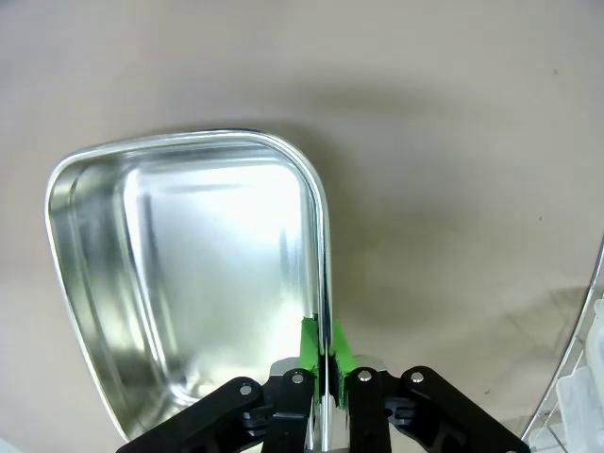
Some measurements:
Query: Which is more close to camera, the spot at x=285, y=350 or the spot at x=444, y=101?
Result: spot at x=444, y=101
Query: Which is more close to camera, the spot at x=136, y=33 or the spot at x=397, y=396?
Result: spot at x=397, y=396
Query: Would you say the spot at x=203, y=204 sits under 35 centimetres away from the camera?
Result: Yes.
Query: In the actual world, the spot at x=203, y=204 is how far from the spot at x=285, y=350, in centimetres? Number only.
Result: 9.1
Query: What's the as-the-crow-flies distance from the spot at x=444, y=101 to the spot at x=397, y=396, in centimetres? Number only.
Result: 13.5
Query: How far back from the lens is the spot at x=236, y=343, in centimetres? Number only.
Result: 18.5
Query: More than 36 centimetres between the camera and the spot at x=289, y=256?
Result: No.
